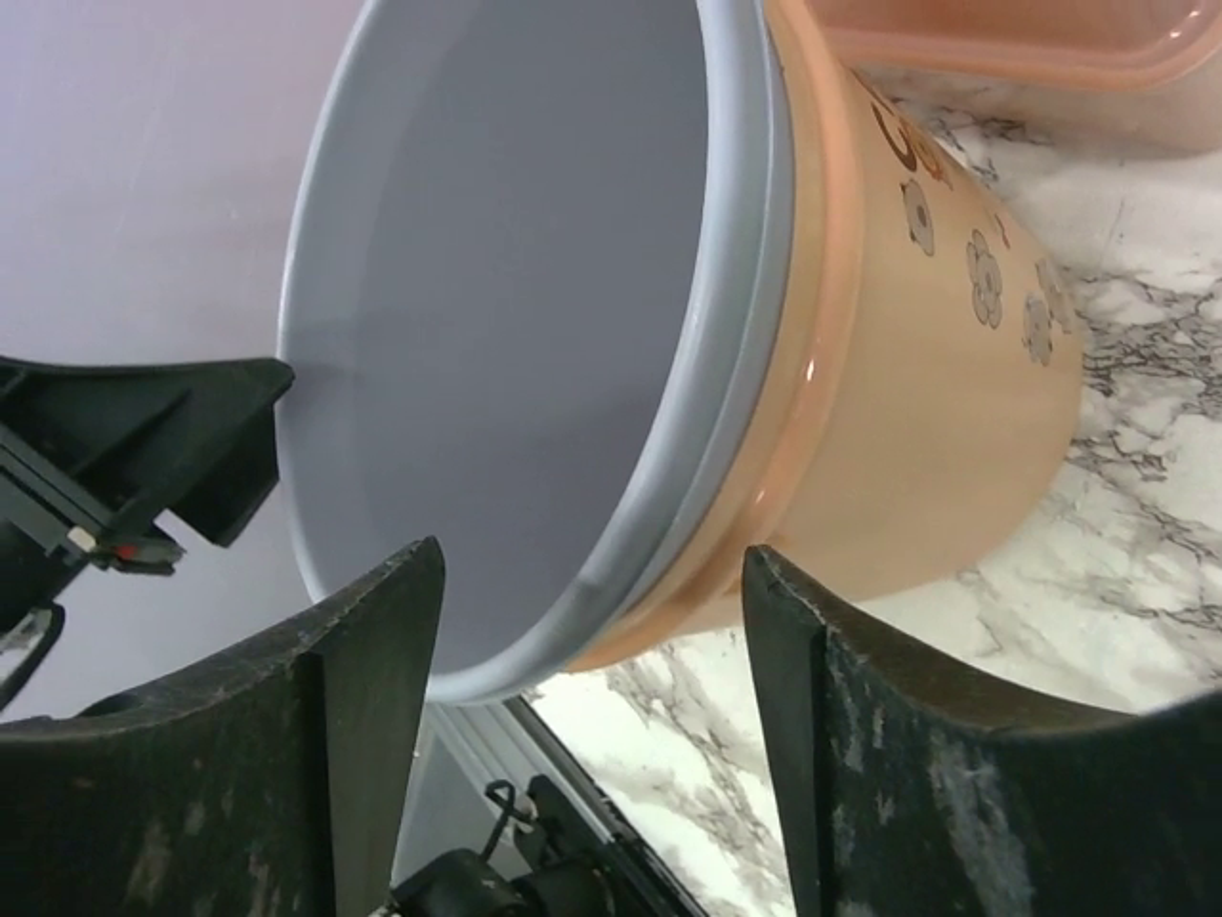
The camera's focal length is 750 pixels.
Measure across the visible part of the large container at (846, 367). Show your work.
Actual size ≈ 32.9 cm
Opposite edges: (281, 350), (1079, 350)
Size in pixels = 1079 - 281 = 798 px
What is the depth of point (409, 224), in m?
0.322
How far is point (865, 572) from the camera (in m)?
0.252
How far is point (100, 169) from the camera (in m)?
0.438
